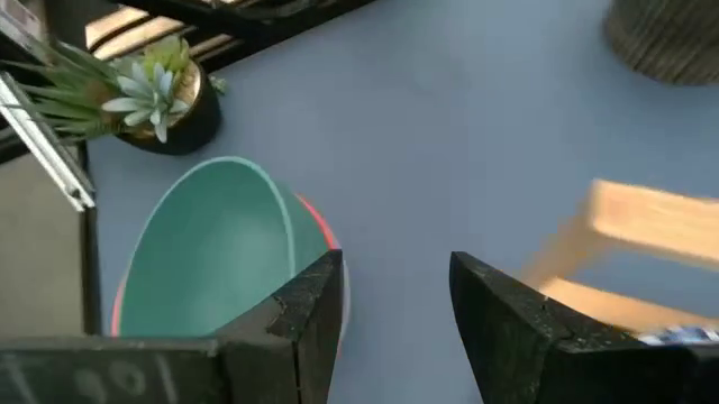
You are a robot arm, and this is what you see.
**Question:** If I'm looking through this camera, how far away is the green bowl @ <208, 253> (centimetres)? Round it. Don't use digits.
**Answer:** Twenty-six centimetres.

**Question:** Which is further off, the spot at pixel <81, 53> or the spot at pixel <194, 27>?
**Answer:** The spot at pixel <194, 27>.

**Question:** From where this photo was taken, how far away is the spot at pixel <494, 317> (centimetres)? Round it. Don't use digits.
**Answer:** Eight centimetres.

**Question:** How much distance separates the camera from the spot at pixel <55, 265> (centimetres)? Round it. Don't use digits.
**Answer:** Thirty-six centimetres.

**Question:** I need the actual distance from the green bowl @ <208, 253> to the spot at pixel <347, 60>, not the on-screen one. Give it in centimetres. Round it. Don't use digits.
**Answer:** Twenty-six centimetres.

